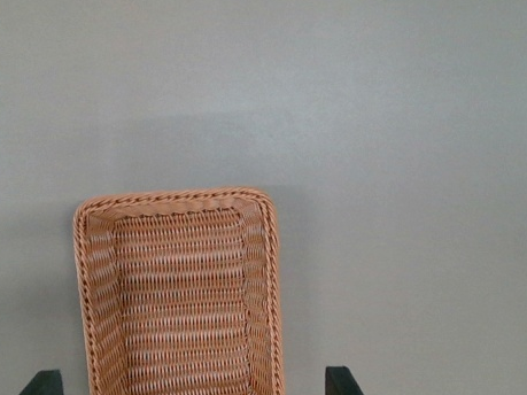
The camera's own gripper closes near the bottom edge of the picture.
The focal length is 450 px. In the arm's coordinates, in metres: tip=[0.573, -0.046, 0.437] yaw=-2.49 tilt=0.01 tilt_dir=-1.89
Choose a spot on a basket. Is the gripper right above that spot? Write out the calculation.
Basket: at (177, 266)
Where the gripper would land: (211, 222)
Error right in the image: about -0.047 m
Error up in the image: about -0.061 m
Image right, in the arm's axes = (cos(yaw), sin(yaw)) = (cos(-2.49), sin(-2.49)) = (-0.795, -0.606)
Image up, in the arm's axes = (-sin(yaw), cos(yaw)) = (0.606, -0.795)
Move = error right * image right + error up * image up = -0.047 * (-0.795, -0.606) + (-0.061) * (0.606, -0.795) = (0.000, 0.077) m
New position = tip + move = (0.573, -0.046) + (0.000, 0.077) = (0.573, 0.031) m
Length of the move = sqrt(0.000^2 + 0.077^2) = 0.077 m
Lined up (within 0.02 m)? 0.077 >= 0.02, so no
